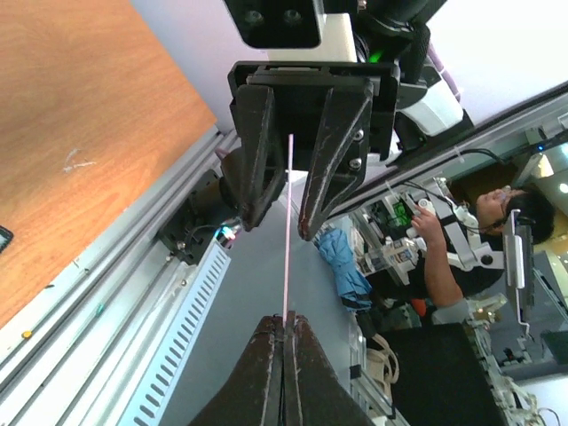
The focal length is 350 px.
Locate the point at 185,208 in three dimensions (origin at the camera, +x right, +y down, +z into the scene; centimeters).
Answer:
(-13.7, -0.3, 49.4)

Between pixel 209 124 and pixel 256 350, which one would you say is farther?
pixel 209 124

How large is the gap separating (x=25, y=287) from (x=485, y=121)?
2.510ft

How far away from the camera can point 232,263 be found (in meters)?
0.550

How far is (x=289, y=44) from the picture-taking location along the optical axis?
179 mm

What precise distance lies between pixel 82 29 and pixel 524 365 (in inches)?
154.42

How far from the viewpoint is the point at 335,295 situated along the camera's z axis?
0.824 m

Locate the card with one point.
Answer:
[288, 232]

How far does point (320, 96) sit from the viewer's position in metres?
0.191

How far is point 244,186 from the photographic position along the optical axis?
0.561 ft

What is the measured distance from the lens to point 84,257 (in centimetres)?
35.4

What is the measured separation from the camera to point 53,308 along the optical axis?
0.312m

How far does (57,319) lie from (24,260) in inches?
2.38

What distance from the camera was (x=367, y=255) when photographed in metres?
1.077

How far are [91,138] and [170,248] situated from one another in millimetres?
166

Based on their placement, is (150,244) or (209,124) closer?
(150,244)

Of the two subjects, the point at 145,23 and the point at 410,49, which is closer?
the point at 410,49

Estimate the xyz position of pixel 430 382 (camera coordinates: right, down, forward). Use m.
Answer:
(0.561, 0.646, 1.290)
